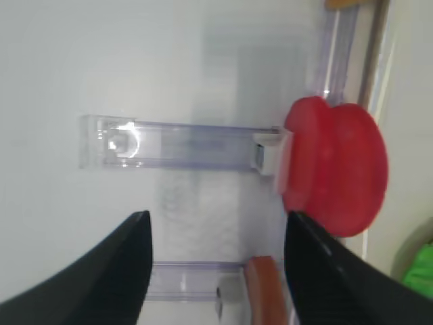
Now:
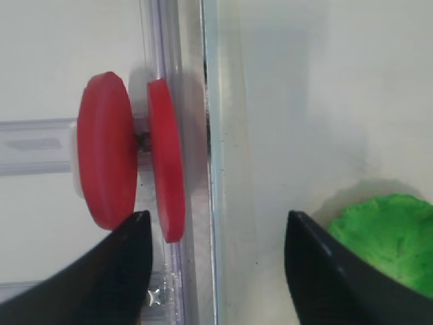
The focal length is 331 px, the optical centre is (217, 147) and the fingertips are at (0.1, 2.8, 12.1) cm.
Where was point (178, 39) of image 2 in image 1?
[346, 69]
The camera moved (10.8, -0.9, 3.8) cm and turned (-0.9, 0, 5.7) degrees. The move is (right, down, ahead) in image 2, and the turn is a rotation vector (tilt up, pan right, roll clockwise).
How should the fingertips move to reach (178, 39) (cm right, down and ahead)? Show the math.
Same point in image 1: (346, 69)
Lens distortion: small
Without the rotation = (346, 69) rotated by (0.9, 0, -5.7) degrees = (338, 51)
Parallax in x = 338 - 178 = 160 px
Pixels from centre = 338 - 217 = 121 px
Depth = (focal length * move right - pixels from centre * move ahead) / parallax = (331 * 10.8 - 121 * 3.8) / 160 = (3574.8 - 459.8) / 160 = 3115 / 160 = 19.5 cm
Right of the camera = (x - centre x) * depth / focal length = (178 - 217) * 19.5 / 331 = -2.3 cm
Down from the camera = (y - centre y) * depth / focal length = (39 - 147) * 19.5 / 331 = -6.4 cm
Offset = (right, down, depth) - fingertips = (-2.3, -6.4, 19.5) - (0.1, 2.8, 12.1) = (-2.4, -9.2, 7.4) cm
If I closed now, would that point be between the fingertips? no
